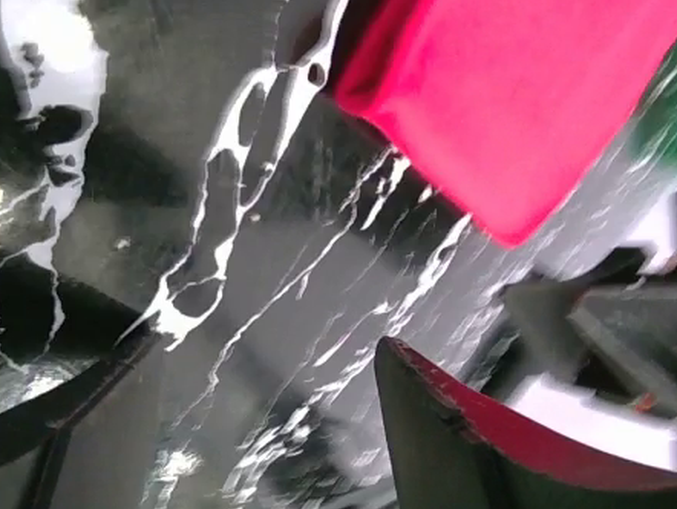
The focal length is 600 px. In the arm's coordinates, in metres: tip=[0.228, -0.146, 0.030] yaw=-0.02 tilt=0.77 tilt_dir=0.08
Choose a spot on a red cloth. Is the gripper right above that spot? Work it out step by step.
Red cloth: at (518, 40)
Going straight down, the gripper lands at: (211, 306)
Gap right in the image ≈ 0.101 m
Gap up in the image ≈ 0.048 m
Image right, in the arm's axes = (cos(yaw), sin(yaw)) = (cos(-0.02), sin(-0.02)) = (1.000, -0.020)
Image up, in the arm's axes = (-sin(yaw), cos(yaw)) = (0.020, 1.000)
Move = gap right · image right + gap up · image up = 0.101 · (1.000, -0.020) + 0.048 · (0.020, 1.000) = (0.102, 0.046) m
New position = tip + move = (0.228, -0.146) + (0.102, 0.046) = (0.330, -0.100) m
Length of the move = √(0.102² + 0.046²) = 0.112 m
Lined up (within 0.02 m)? 0.112 ≥ 0.02, so no
